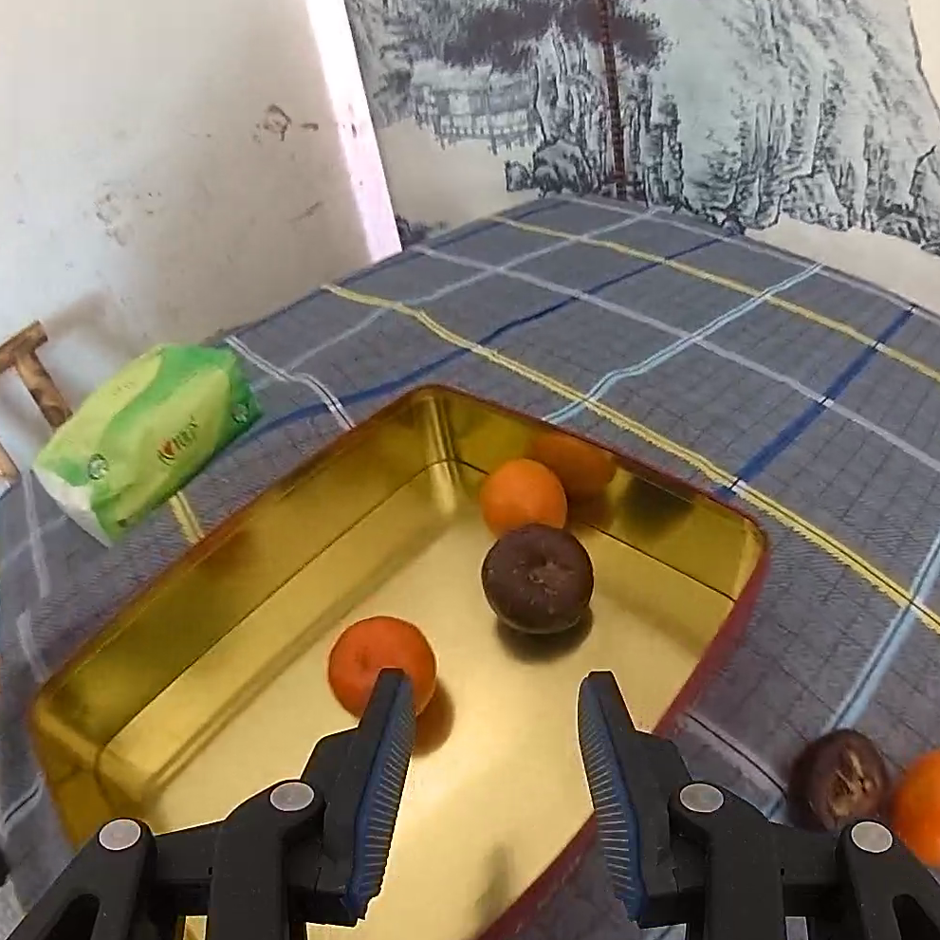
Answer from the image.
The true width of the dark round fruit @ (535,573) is 4 cm.
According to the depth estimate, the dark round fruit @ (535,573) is 21 cm from the camera.
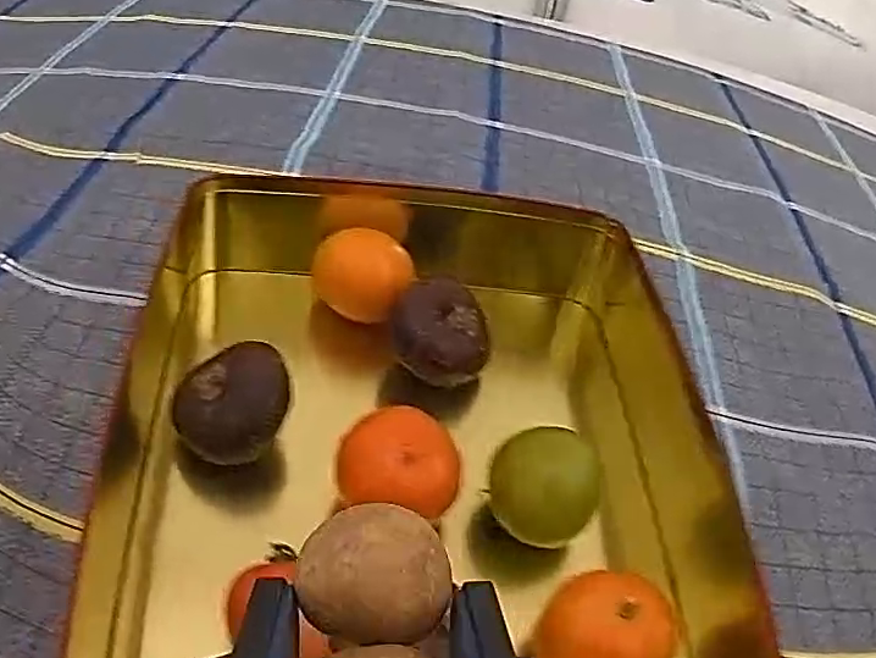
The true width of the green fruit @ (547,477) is 3 cm.
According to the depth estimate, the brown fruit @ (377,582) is 11 cm from the camera.
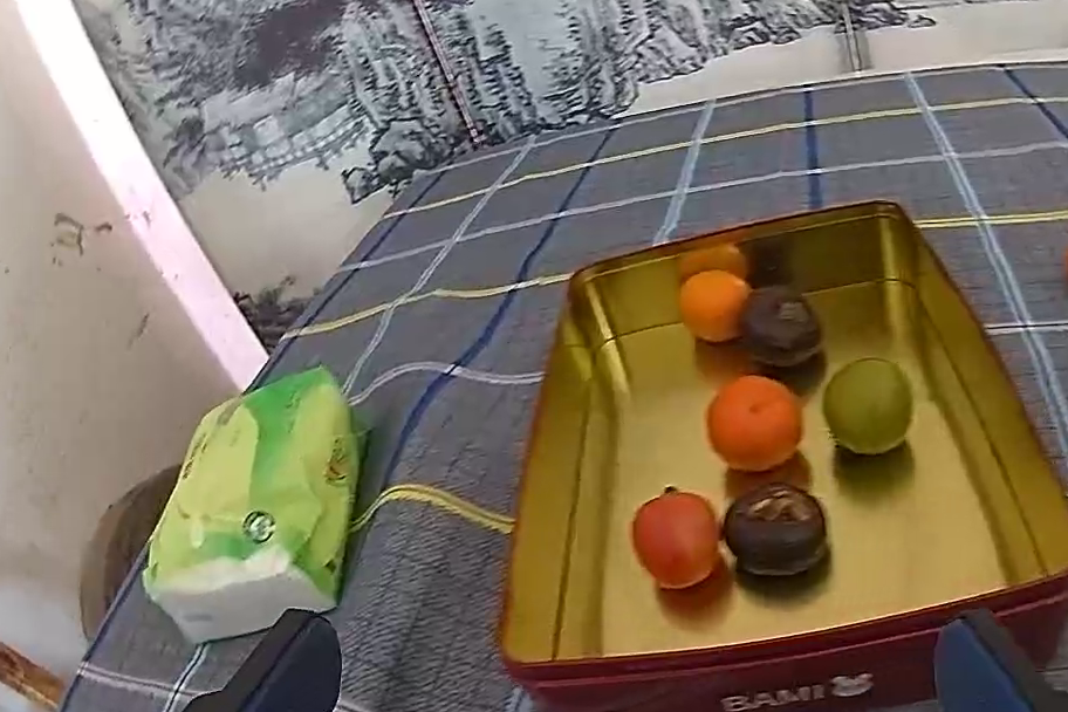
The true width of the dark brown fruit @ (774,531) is 4 cm.
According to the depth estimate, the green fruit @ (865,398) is 27 cm from the camera.
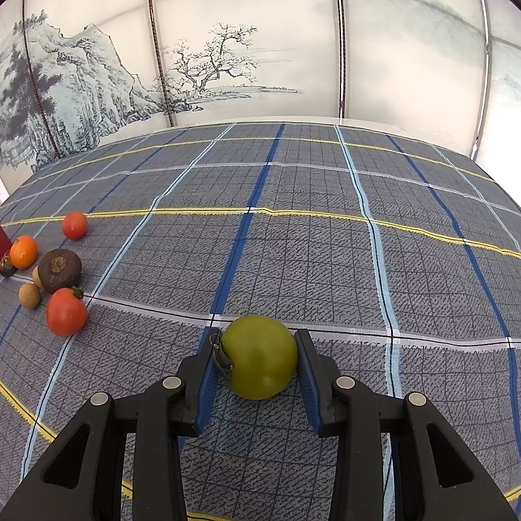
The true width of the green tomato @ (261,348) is 3 cm.
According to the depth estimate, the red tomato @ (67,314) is 12 cm from the camera.
